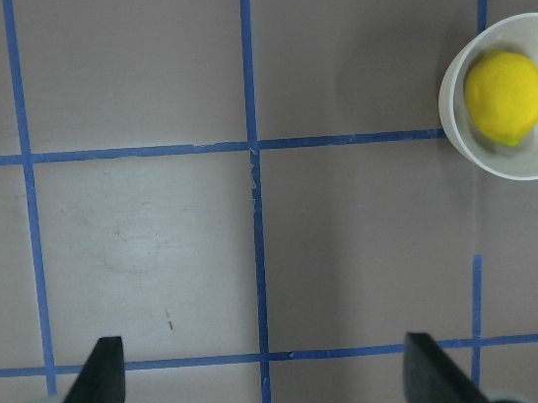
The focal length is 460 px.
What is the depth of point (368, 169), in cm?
48.6
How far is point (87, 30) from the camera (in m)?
0.463
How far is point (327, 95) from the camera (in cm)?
47.5
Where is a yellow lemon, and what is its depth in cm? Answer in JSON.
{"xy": [502, 84], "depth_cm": 42.3}
